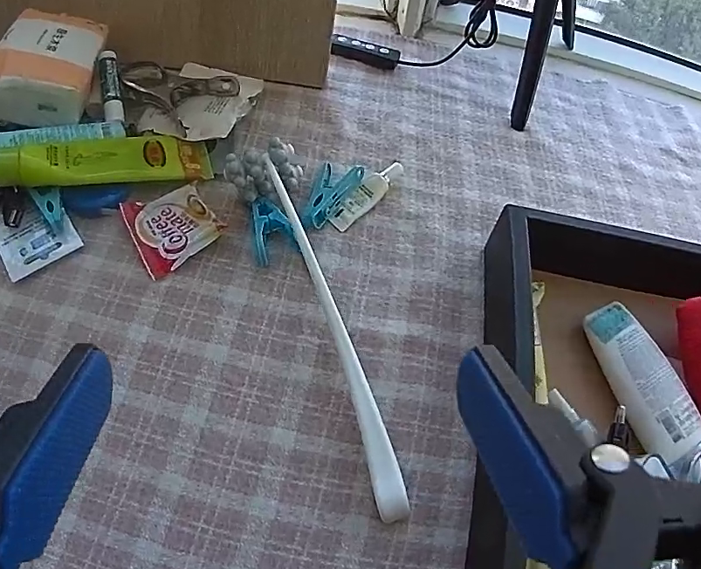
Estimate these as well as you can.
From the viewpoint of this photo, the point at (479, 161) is 16in away.
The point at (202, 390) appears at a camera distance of 11in.
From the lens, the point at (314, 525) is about 10in away.
